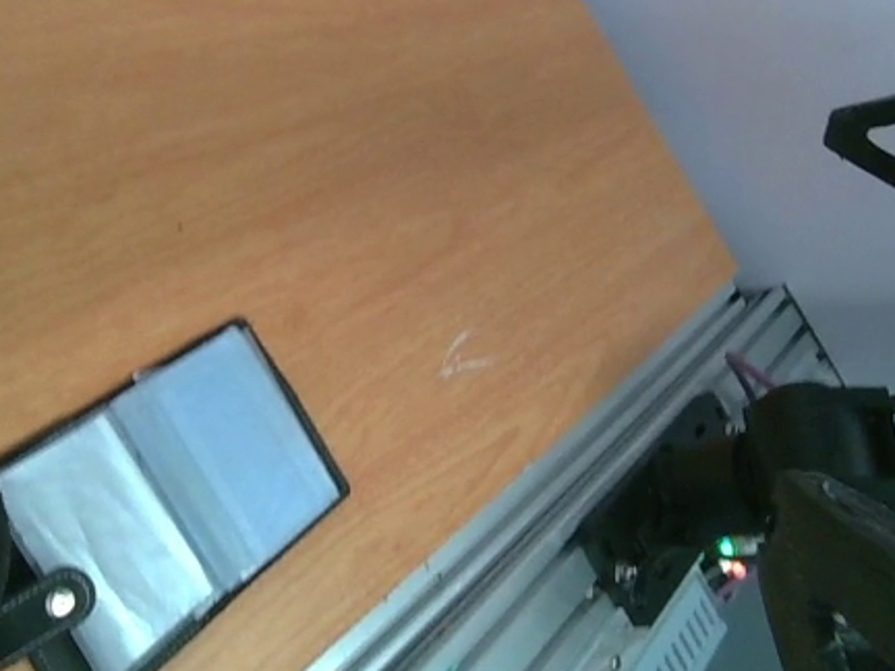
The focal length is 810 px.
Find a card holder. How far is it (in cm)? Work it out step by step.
Location: (156, 502)
Opposite edges: (60, 425), (221, 606)
Span in the image = √((221 − 60)² + (606 − 425)²) = 242 px
True span ≈ 10.1 cm
Depth = focal length × true span / span in the image = 810 × 10.1 / 242 = 33.8 cm
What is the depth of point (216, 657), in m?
0.34
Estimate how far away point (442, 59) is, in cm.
59.4
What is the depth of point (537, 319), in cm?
53.9
